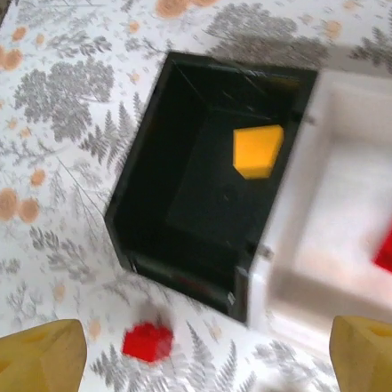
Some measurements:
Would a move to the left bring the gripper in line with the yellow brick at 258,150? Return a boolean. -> false
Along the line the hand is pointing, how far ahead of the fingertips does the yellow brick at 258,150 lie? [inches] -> Something like 7.7 inches.
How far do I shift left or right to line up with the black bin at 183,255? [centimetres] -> It comes to 1.8 centimetres to the left.
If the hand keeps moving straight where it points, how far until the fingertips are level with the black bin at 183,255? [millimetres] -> The black bin at 183,255: 194 millimetres.
